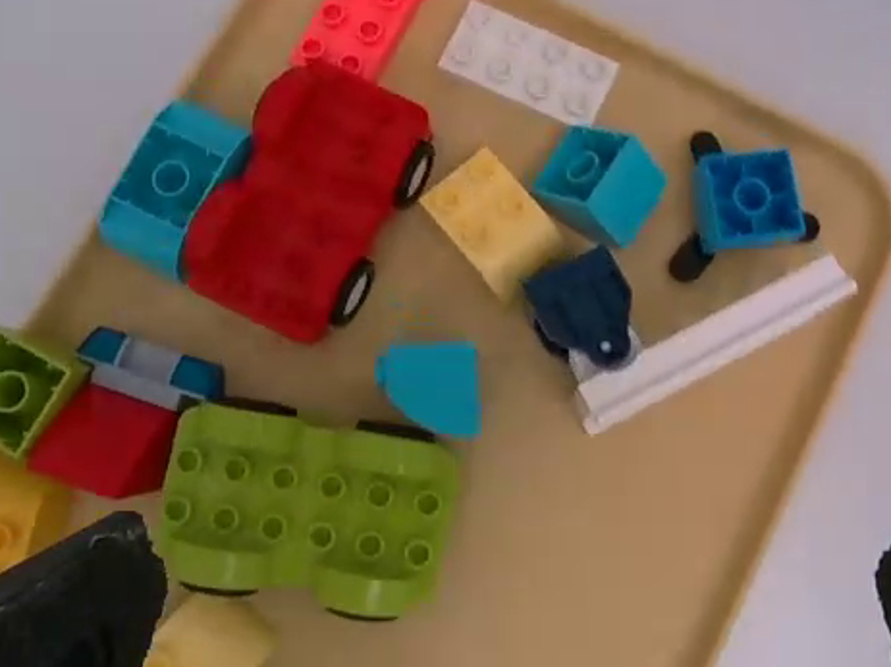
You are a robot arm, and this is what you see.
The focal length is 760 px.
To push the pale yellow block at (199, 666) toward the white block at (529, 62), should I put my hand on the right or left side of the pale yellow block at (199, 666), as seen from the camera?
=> Left
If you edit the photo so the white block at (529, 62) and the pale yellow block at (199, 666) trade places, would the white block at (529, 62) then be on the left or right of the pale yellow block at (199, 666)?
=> Left
